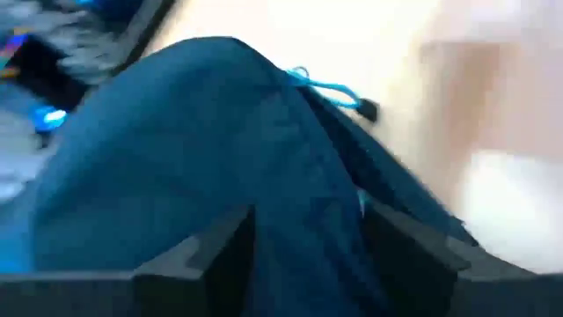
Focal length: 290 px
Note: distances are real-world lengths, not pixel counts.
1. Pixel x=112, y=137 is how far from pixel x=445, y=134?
7.0 inches
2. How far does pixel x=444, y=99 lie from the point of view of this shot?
7.0 inches
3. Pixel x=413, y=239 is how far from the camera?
2.9 inches
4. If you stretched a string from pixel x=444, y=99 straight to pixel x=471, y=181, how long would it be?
2.2 inches
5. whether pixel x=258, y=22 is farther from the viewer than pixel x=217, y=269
yep
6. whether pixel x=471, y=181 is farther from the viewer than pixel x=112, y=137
yep
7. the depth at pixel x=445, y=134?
6.7 inches
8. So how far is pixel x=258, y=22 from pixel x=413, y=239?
10.2 inches
